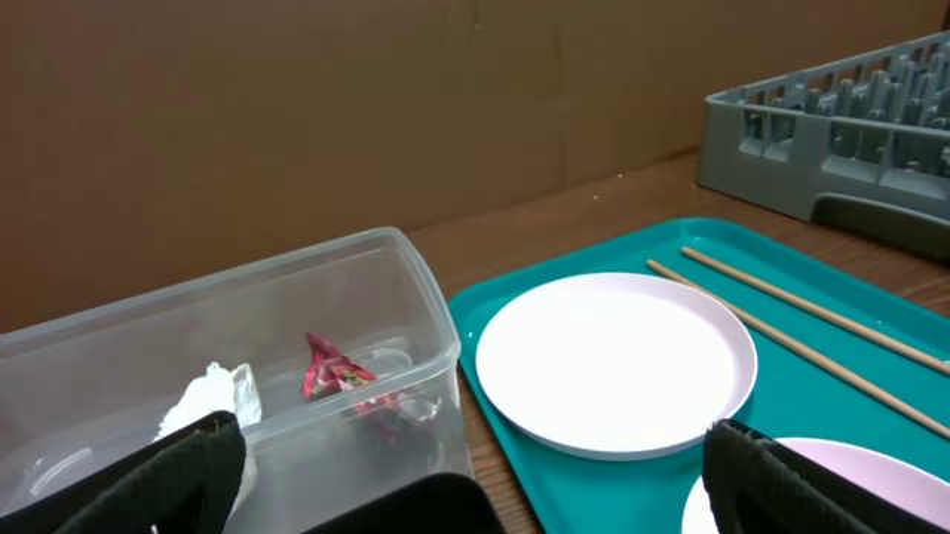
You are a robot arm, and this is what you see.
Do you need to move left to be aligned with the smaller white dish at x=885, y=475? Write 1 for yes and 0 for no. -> 0
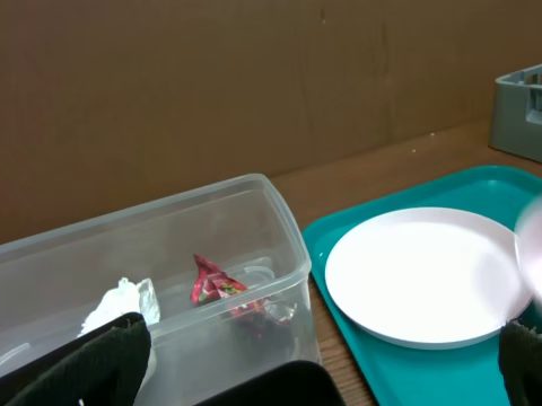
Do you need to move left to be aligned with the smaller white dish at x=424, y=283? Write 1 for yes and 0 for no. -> 0
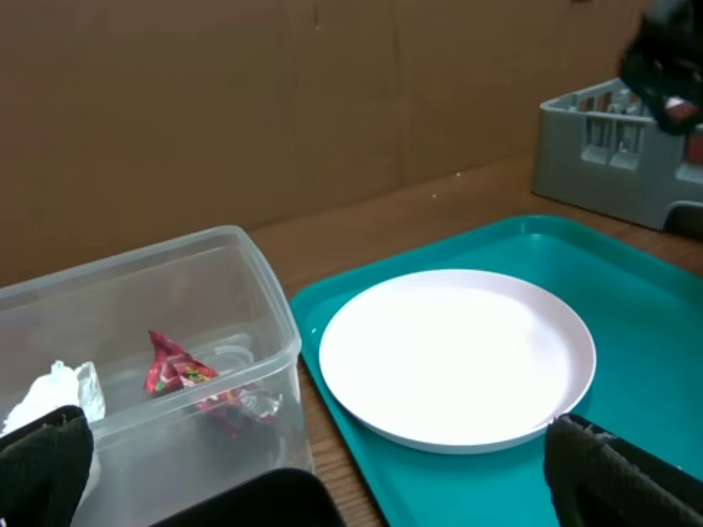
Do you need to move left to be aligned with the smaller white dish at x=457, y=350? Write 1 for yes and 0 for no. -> 0
